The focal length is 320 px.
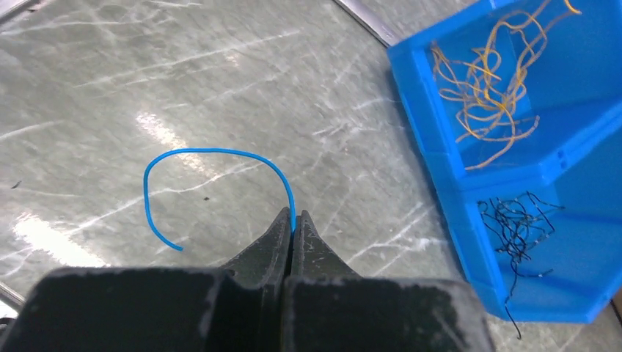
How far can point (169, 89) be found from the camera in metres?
0.264

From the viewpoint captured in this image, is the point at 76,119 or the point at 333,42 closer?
the point at 76,119

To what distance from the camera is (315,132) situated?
12.35 inches

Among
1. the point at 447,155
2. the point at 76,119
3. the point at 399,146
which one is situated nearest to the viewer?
the point at 76,119

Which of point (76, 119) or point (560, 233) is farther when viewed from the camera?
point (560, 233)

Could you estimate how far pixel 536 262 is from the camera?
0.369 m

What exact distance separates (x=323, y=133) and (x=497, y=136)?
22.3 centimetres

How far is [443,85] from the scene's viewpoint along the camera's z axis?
1.189 feet

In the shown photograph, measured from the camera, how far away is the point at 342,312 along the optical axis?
0.031 m

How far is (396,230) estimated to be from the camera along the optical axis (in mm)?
347

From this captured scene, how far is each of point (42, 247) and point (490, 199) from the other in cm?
44.7

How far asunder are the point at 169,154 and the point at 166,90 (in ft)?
0.176

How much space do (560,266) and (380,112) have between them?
0.871ft

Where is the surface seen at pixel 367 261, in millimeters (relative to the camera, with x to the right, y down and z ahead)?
(60, 87, 332)

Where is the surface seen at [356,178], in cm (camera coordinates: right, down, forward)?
(4.9, 0.1, 33.0)

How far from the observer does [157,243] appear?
0.258m

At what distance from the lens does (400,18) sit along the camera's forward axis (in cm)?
35.6

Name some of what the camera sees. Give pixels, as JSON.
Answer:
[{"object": "blue cable", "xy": [213, 151]}]
